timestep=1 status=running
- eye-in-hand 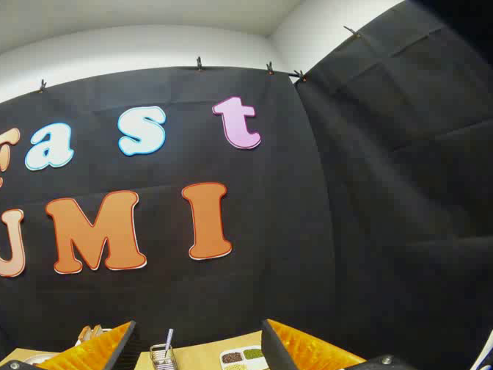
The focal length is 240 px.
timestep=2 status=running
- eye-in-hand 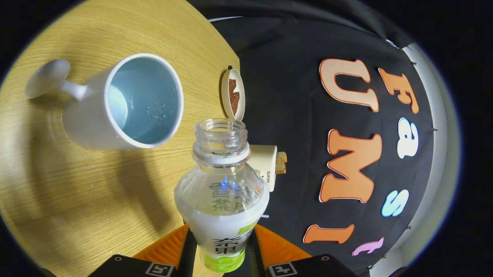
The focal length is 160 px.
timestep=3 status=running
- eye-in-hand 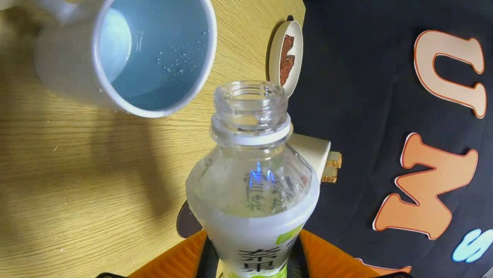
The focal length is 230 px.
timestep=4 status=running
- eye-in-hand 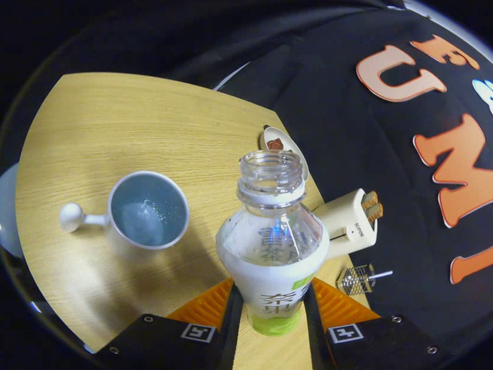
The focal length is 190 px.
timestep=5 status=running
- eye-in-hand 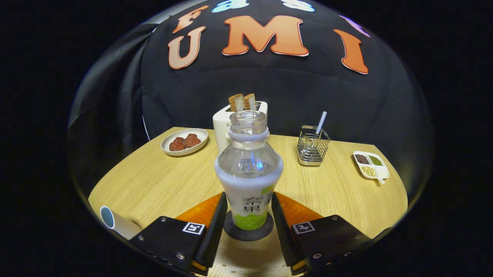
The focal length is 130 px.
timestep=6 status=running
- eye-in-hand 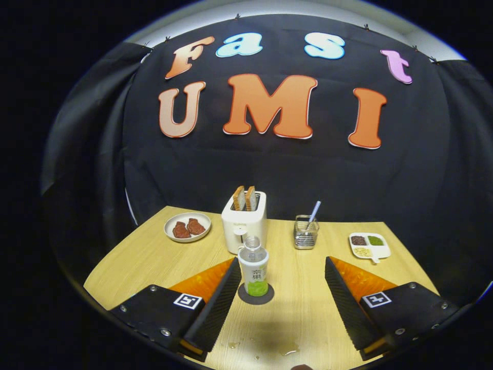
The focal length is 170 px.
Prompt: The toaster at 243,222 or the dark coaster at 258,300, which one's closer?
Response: The dark coaster

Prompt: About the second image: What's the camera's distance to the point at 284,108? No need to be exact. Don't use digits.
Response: Seven hundred nineteen millimetres

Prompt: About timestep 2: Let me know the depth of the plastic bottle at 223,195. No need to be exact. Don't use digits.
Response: Eighty-three millimetres

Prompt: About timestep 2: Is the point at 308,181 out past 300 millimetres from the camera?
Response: Yep

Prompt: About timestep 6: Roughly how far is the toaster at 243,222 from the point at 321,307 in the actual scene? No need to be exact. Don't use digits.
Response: Three hundred twenty-five millimetres

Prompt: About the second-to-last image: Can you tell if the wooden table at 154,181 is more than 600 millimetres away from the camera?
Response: Nope

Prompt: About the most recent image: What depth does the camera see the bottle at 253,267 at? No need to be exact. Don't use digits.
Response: Two hundred sixty millimetres

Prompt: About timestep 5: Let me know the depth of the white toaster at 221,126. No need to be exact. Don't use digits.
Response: Two hundred fifty-one millimetres

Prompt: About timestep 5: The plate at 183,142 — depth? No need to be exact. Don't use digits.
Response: Four hundred thirty-eight millimetres

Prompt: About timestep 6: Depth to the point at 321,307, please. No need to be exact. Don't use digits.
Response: Two hundred sixty-nine millimetres

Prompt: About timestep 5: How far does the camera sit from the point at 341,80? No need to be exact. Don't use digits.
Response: Three hundred forty-four millimetres

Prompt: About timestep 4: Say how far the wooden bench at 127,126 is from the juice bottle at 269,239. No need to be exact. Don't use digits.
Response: Three hundred eighteen millimetres

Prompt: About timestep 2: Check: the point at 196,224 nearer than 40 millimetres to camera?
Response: Nope

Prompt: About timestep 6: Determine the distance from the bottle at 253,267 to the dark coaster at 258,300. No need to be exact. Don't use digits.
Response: One hundred sixty-one millimetres

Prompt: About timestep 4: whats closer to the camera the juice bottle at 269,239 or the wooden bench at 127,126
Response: The juice bottle

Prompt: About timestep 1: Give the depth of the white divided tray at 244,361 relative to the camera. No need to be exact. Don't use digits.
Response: Five hundred thirty-eight millimetres

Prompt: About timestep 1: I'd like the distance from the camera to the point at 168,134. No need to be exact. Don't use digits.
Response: Eight hundred eighty millimetres

